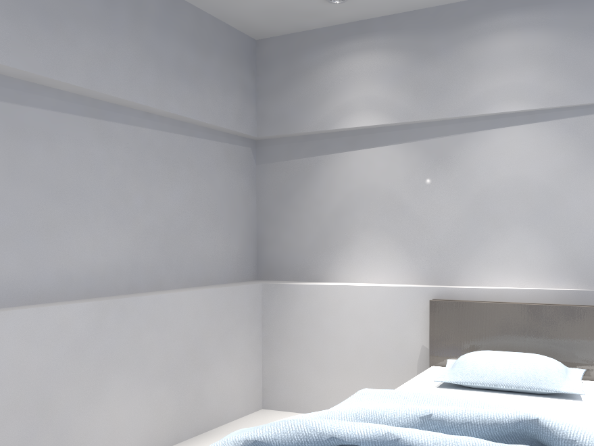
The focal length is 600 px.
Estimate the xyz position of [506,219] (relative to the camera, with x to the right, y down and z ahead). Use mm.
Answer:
(1322, -24, 3769)

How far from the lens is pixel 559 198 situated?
3.62 m

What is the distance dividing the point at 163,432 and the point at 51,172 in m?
1.61

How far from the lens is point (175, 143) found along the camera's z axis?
3896 millimetres

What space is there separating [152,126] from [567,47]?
8.40ft

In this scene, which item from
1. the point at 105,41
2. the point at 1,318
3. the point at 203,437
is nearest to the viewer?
the point at 1,318

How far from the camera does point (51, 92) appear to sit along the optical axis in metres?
3.08

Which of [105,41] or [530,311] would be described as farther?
[530,311]

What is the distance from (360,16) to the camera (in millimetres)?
4134

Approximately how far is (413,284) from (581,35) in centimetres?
185

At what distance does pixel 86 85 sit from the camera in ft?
10.2

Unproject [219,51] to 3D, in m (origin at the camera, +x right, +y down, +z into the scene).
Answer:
(-0.54, -1.19, 4.17)

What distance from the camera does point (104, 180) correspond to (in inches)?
133

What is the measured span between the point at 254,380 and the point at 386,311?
107cm

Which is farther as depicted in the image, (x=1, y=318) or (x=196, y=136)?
(x=196, y=136)

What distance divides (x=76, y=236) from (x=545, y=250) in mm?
2729

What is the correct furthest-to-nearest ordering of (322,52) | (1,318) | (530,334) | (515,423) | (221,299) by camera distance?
(322,52)
(221,299)
(530,334)
(1,318)
(515,423)

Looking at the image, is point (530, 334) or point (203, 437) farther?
point (203, 437)

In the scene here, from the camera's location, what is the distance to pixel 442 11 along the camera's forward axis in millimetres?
3934

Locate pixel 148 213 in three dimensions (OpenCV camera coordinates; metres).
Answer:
(-0.91, -0.06, 3.67)

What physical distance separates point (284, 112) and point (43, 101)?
73.7 inches

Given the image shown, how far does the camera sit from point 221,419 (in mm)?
3930

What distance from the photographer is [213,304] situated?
12.8 ft
